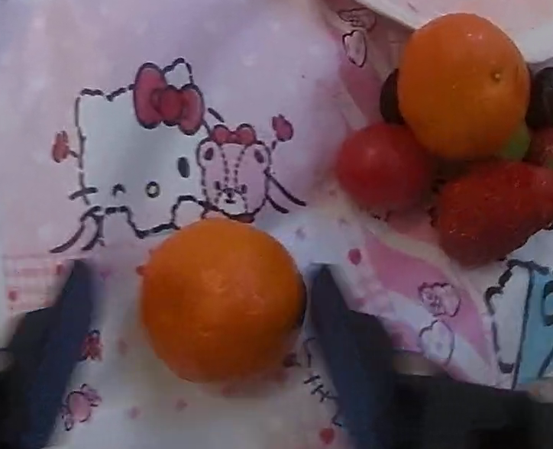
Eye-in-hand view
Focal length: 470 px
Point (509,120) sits 0.121 m from the camera.
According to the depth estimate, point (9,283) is 0.122 m from the camera.
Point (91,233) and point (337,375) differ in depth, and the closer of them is point (337,375).
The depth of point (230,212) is 0.141 m.
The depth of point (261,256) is 0.111 m.
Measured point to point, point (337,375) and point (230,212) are 0.065 m apart.
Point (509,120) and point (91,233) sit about 0.124 m from each other.
